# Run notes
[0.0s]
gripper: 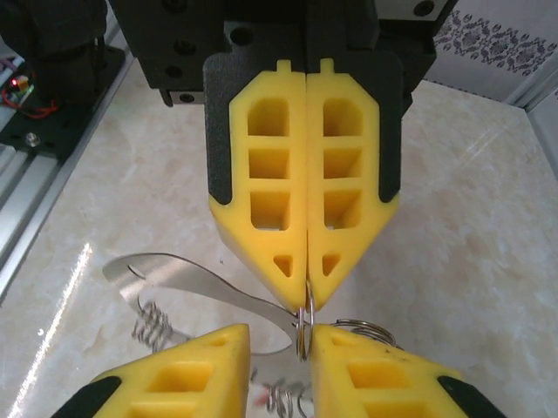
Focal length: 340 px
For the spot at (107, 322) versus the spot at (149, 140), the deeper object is the spot at (149, 140).
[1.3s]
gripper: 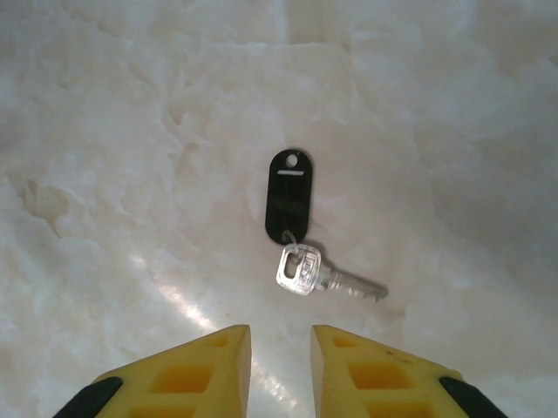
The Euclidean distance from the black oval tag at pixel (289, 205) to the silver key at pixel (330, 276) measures four centimetres.
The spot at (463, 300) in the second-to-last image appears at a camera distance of forty centimetres.
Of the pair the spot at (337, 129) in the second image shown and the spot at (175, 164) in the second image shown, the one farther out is the spot at (175, 164) in the second image shown.
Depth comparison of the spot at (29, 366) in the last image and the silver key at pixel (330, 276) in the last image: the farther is the spot at (29, 366) in the last image.
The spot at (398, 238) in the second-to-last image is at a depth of forty-three centimetres.
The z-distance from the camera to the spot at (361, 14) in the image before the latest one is nine centimetres.
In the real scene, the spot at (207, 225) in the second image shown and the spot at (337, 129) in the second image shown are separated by nine centimetres, point to point.
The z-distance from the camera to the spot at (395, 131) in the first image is nine centimetres.
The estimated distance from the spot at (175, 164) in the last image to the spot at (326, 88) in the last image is nine centimetres.
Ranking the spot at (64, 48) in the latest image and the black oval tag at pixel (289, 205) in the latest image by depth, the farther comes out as the spot at (64, 48) in the latest image.
